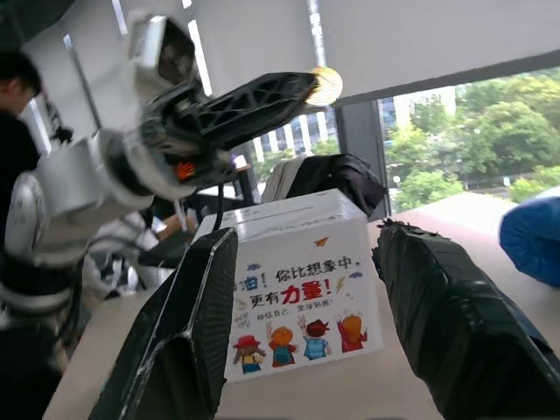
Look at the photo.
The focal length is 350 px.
3D distance between the point at (273, 263) and the point at (388, 270) - 21.9cm
the point at (541, 295) range from camera - 39.1cm
the point at (170, 322)-the point at (273, 263) closer to camera - the point at (170, 322)
camera-to-point at (350, 228) distance - 30.8cm
the point at (111, 187) depth - 24.1cm
sensor-to-point at (25, 248) distance - 26.9cm
the point at (388, 270) range from camera - 9.6cm
